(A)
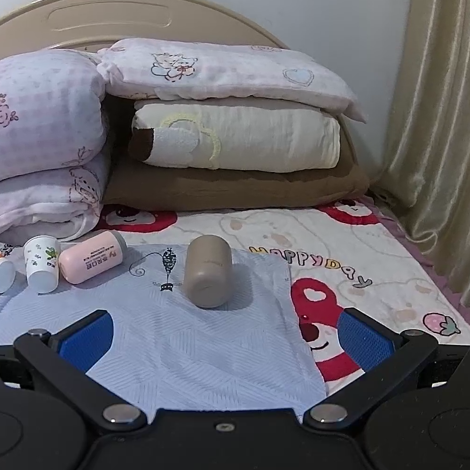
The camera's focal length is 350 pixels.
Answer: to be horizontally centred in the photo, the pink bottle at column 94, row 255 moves right.
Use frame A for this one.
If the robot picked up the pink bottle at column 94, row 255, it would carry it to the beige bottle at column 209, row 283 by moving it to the right in the frame.
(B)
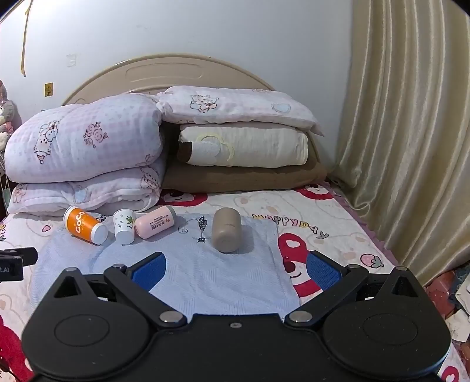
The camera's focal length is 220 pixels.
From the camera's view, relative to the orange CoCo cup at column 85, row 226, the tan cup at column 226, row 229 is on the right.
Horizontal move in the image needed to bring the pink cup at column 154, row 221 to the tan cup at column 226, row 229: right.
